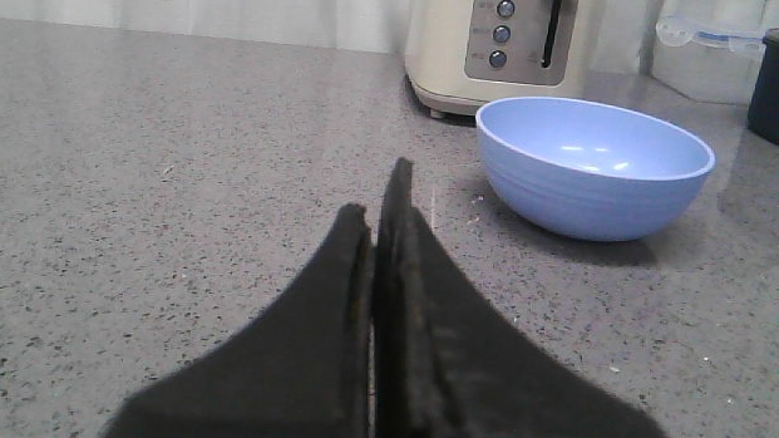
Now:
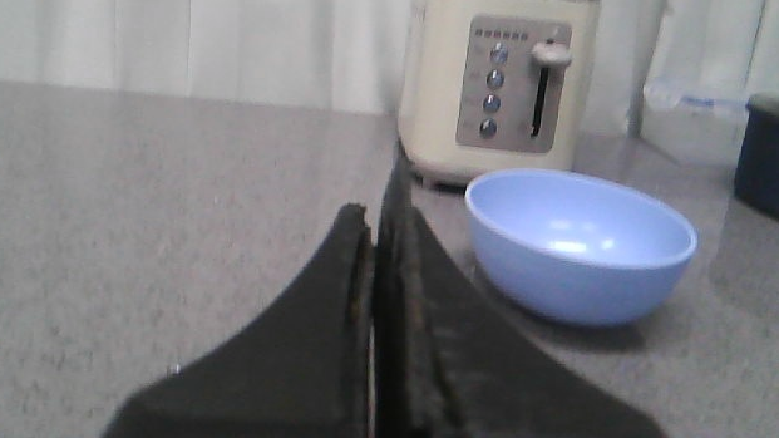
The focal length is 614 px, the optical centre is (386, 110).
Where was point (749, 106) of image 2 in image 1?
[766, 39]
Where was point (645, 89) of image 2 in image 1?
[657, 27]
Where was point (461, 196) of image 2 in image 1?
[470, 122]
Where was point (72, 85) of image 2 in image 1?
[71, 24]
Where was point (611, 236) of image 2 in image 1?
[626, 156]
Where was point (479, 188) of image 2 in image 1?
[490, 111]
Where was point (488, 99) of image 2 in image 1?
[498, 29]
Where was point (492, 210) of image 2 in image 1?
[503, 130]
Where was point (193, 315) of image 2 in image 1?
[200, 229]
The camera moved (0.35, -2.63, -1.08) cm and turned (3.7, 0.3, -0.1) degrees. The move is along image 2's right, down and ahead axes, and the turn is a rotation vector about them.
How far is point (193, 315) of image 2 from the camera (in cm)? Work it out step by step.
Same point in image 1: (200, 229)
Lens distortion: small
Without the rotation = (200, 229) rotated by (-3.7, -0.3, 0.1) degrees = (193, 271)
Parallax in y = 271 - 315 = -44 px
Pixels from centre = 271 - 110 = 161 px
Depth = (focal length × move down - pixels from centre × move ahead) / parallax = (614 × (-2.63) - 161 × (-1.08)) / (-44) = (-1614.82 - (-173.88)) / (-44) = -1440.94 / (-44) = 32.7 cm
